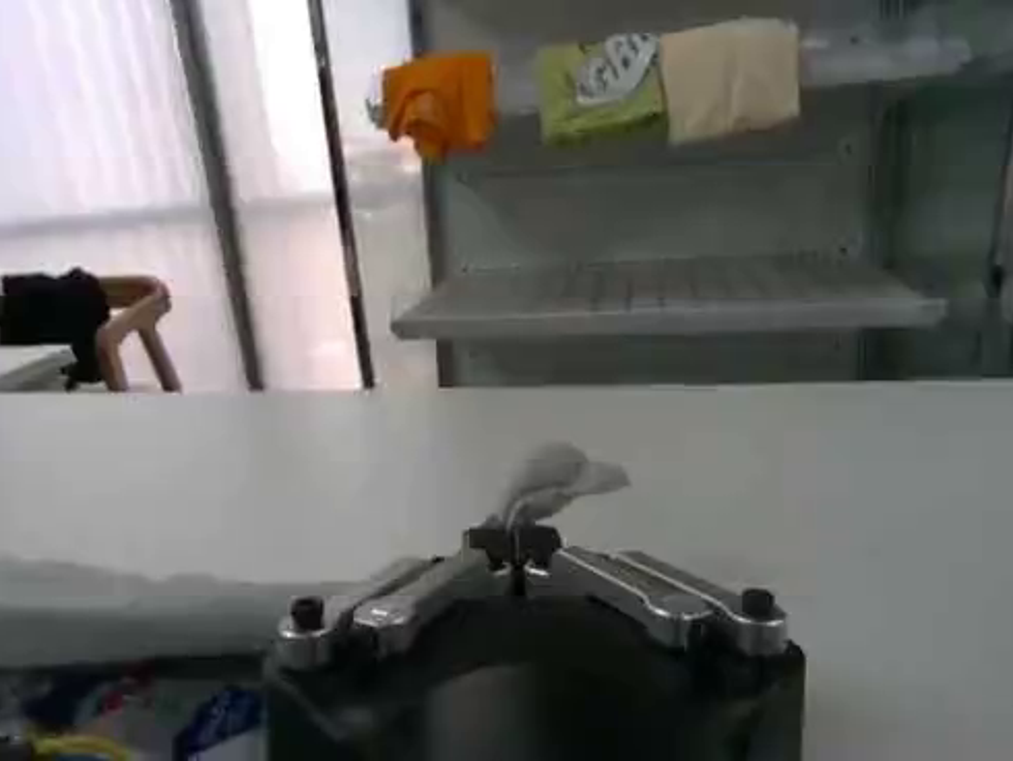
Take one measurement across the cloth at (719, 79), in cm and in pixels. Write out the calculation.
True size ≈ 19.1 cm
Opposite edges: (664, 89), (798, 66)
Apparent size = sqrt((798 - 664)^2 + (89 - 66)^2) = 136 px
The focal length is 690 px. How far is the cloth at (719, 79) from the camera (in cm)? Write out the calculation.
Depth = focal length * true size / apparent size = 690 * 19.1 / 136 = 96.9 cm
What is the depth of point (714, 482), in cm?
45.6
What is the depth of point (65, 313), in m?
1.832
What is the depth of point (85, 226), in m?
2.056
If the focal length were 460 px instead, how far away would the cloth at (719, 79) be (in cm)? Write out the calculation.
Depth = focal length * true size / apparent size = 460 * 19.1 / 136 = 64.6 cm
